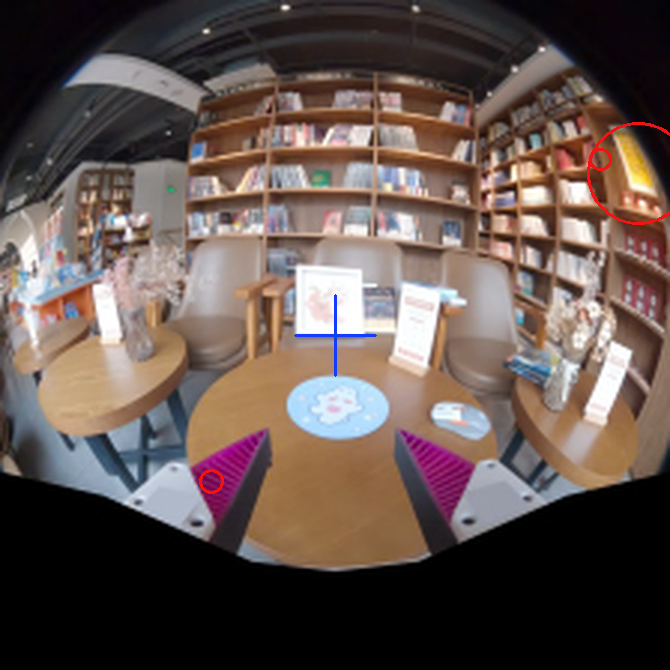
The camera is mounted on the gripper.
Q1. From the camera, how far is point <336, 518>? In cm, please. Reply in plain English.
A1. The estimated depth of point <336, 518> from the camera is 27.6 centimeters.

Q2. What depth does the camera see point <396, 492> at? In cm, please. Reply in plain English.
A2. The distance from the camera to point <396, 492> is 31.8 centimeters.

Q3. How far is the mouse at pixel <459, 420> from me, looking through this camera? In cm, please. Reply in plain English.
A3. The distance from the camera to the mouse at pixel <459, 420> is 42.7 centimeters.

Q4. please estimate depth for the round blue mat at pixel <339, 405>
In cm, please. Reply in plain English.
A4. The range from the camera to the round blue mat at pixel <339, 405> is 51.0 centimeters.

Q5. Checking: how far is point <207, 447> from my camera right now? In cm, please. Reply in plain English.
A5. The z-distance from the camera to point <207, 447> is 36.7 centimeters.

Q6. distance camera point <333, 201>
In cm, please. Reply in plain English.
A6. The camera's distance to point <333, 201> comes out to 210.8 centimeters.

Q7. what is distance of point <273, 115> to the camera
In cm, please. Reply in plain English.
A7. Point <273, 115> sits 146.4 centimeters from the camera.

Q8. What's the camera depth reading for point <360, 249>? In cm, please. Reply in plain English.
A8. The depth of point <360, 249> is 124.1 centimeters.

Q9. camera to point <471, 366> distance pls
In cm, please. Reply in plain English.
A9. Point <471, 366> sits 88.4 centimeters from the camera.

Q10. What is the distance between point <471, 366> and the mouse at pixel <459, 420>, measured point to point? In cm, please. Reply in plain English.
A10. The distance of point <471, 366> from the mouse at pixel <459, 420> is about 53.7 centimeters.

